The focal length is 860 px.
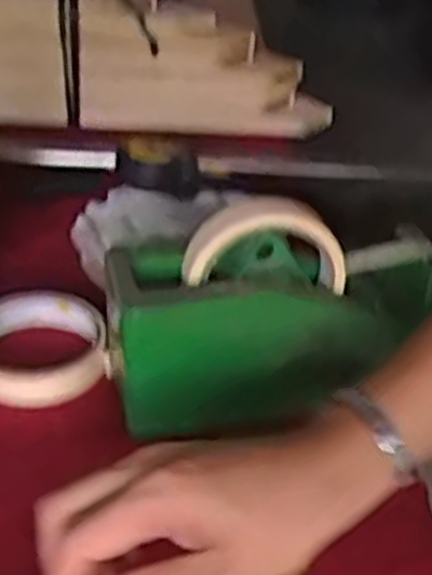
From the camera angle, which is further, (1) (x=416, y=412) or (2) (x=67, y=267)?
(2) (x=67, y=267)

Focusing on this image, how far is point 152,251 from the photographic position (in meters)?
0.521

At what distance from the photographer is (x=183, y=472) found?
35.0 cm

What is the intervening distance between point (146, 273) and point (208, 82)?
15.59 inches

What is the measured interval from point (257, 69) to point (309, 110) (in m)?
0.072

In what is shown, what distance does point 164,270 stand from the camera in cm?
51.7

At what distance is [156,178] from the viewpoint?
741 millimetres

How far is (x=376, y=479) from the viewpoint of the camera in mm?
369

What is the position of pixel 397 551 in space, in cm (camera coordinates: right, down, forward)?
(9.5, 13.9, 43.6)

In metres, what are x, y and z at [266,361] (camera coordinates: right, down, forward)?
(0.030, 0.044, 0.507)

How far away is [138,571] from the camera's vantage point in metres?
0.355

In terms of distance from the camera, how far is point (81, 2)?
0.821 metres

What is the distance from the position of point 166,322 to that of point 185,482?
14.3 cm

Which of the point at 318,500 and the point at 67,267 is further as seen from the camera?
the point at 67,267

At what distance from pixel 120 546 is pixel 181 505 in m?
0.031

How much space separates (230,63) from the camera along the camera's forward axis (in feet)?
2.846

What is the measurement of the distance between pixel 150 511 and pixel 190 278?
18.0 centimetres

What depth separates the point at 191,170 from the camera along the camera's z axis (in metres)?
0.748

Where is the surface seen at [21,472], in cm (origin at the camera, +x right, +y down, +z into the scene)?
(-11.0, 10.6, 49.9)

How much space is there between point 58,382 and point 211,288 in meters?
0.120
